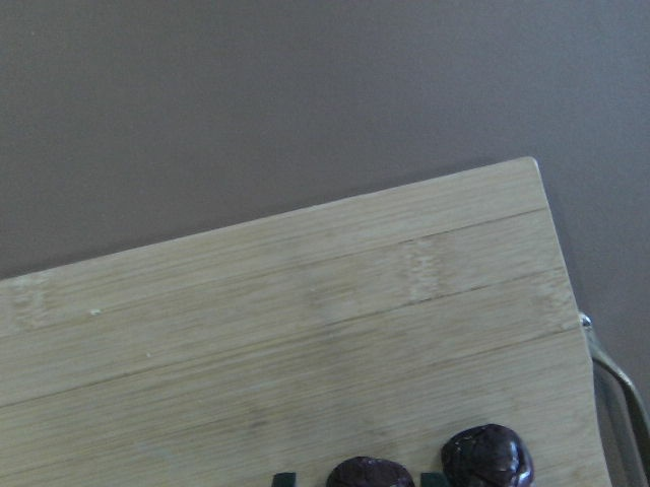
Could you estimate how far pixel (44, 442) is from the camera?
A. 16.6 cm
B. 30.1 cm
A. 16.6 cm

Please report the distance between the lens and pixel (324, 437).
A. 8.5 cm
B. 17.2 cm
B. 17.2 cm

Give the depth of pixel (141, 37) relative to the camera.
A. 18.8 cm
B. 31.9 cm
C. 53.9 cm
A. 18.8 cm

